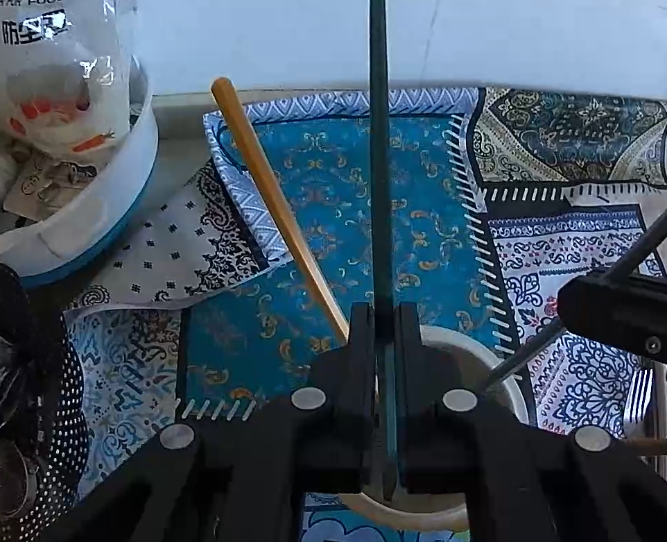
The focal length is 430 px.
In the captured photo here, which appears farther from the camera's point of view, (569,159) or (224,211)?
(569,159)

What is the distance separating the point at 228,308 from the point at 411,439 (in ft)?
0.767

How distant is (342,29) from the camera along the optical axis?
0.286 meters

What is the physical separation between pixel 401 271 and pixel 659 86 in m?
0.331

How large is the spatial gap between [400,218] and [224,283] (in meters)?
0.142

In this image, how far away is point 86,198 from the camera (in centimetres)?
21.2

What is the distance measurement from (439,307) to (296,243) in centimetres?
17.5

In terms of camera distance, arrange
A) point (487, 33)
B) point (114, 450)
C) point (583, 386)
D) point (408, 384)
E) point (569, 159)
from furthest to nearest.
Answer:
point (569, 159) > point (487, 33) > point (583, 386) > point (114, 450) > point (408, 384)

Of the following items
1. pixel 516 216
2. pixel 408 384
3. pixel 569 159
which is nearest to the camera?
pixel 408 384

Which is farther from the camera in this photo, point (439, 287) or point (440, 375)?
point (439, 287)

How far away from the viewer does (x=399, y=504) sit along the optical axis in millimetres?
155

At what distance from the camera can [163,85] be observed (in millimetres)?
322

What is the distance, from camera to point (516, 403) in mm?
170

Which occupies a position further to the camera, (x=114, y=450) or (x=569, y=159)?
(x=569, y=159)

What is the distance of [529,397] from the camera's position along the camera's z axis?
0.257 metres

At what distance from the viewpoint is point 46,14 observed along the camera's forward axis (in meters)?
0.153

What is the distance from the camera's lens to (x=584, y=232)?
0.323 meters

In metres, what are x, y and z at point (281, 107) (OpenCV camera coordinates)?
(-0.044, -0.129, 0.323)

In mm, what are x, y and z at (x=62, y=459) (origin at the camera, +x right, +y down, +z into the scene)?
(-162, 116, 197)

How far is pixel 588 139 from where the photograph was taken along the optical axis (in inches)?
14.13

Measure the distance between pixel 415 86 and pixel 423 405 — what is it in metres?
0.315

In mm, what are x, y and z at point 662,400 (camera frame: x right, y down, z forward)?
(242, 111, 242)

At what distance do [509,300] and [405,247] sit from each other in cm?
8.8
